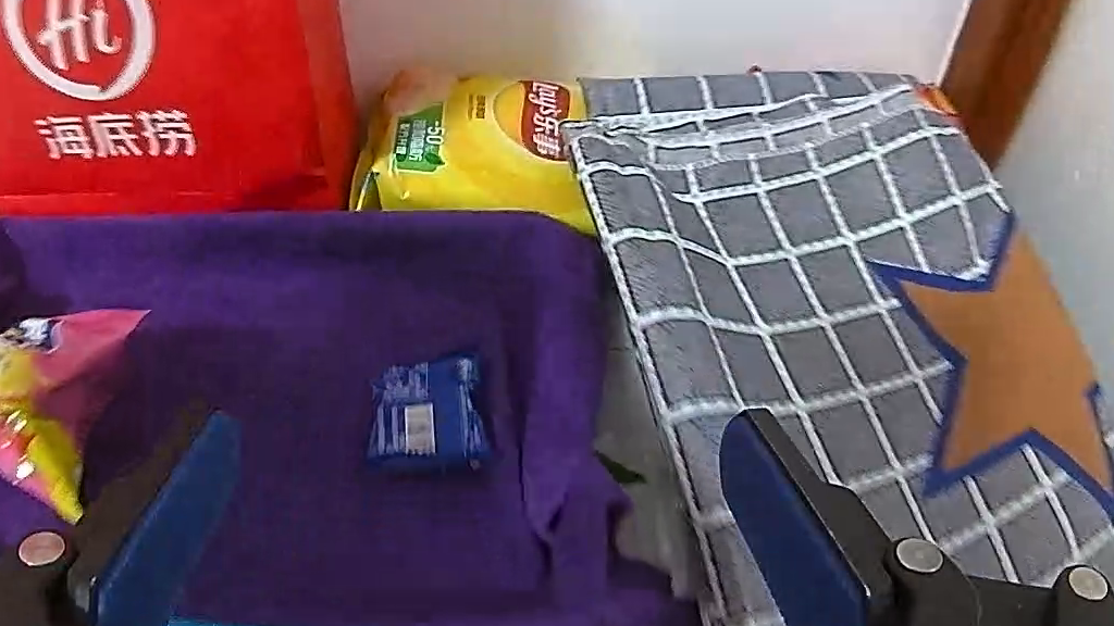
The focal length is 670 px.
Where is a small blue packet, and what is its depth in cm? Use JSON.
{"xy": [425, 416], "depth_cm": 26.9}
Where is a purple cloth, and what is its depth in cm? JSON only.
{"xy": [275, 318], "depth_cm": 32.2}
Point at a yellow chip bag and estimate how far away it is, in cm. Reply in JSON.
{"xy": [480, 142], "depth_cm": 36.0}
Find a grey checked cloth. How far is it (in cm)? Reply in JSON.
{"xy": [746, 201], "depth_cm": 33.8}
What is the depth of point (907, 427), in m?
0.251
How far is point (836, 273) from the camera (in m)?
0.309
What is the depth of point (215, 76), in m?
0.278
